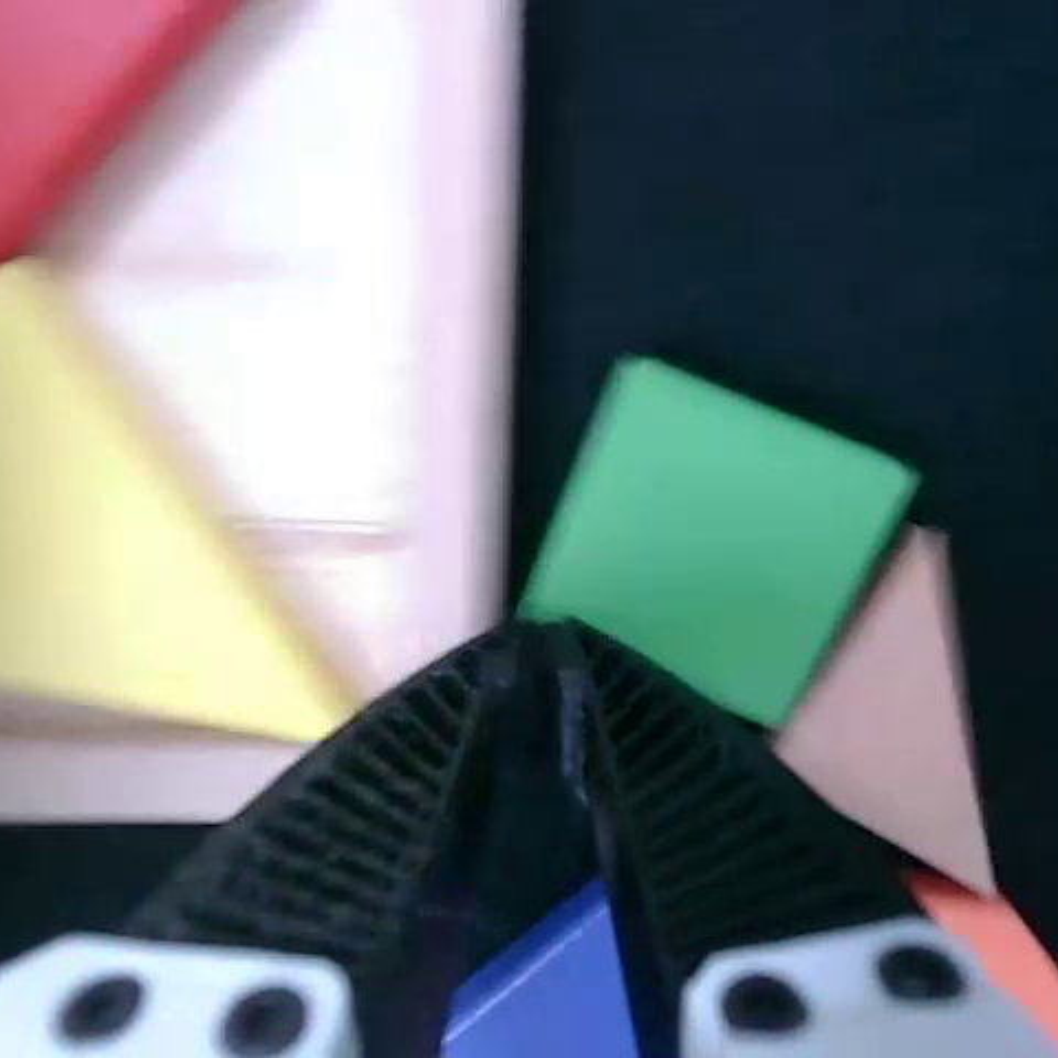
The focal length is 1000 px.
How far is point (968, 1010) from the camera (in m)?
0.073
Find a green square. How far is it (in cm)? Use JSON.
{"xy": [721, 536], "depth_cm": 11.7}
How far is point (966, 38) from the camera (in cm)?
11.3
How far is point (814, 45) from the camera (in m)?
0.113
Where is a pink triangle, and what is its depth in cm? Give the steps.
Location: (898, 715)
Edge pixels: (777, 737), (965, 710)
Span in pixels = √((965 − 777)² + (737 − 710)²) = 190 px
True span ≈ 2.3 cm
Depth = focal length × true span ÷ span in pixels = 1000 × 2.3 ÷ 190 = 12.1 cm
